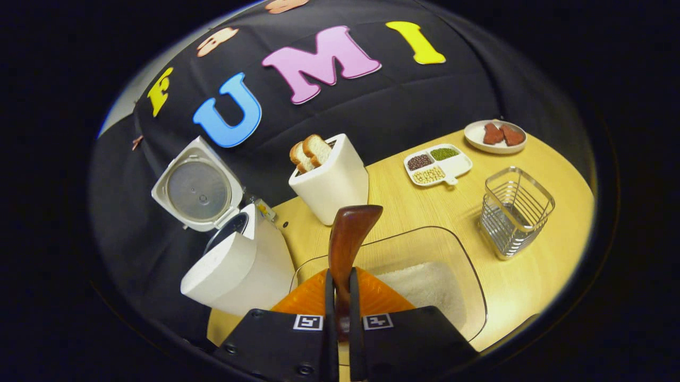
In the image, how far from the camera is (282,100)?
51.7cm

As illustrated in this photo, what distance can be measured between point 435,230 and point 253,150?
71.8 centimetres

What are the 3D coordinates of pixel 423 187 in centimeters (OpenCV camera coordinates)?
(18.7, -1.9, 35.4)

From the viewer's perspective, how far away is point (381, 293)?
8.4cm

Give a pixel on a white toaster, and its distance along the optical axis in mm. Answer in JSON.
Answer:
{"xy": [329, 180], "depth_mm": 326}

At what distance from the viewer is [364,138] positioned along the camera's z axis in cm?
60.7

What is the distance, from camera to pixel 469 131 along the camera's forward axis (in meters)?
0.373

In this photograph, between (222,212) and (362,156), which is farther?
(362,156)

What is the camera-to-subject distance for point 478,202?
239 millimetres

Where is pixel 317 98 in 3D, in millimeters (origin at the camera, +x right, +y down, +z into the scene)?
(-81, -392, 517)

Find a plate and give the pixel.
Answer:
(494,135)

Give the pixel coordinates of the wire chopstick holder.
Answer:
(516, 212)

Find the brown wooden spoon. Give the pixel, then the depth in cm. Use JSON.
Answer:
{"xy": [348, 236], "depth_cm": 9.6}

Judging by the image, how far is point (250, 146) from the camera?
62.7 cm

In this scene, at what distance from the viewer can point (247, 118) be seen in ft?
1.799

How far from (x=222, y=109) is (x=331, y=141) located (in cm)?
54.2

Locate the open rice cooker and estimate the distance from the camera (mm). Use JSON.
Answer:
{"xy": [239, 270], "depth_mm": 191}

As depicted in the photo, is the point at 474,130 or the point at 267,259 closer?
the point at 267,259

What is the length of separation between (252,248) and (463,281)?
1.048 ft

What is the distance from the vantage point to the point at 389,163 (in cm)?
50.9

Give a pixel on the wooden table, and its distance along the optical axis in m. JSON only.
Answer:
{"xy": [419, 207], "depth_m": 0.320}

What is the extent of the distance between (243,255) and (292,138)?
0.540 m

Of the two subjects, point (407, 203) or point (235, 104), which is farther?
point (235, 104)
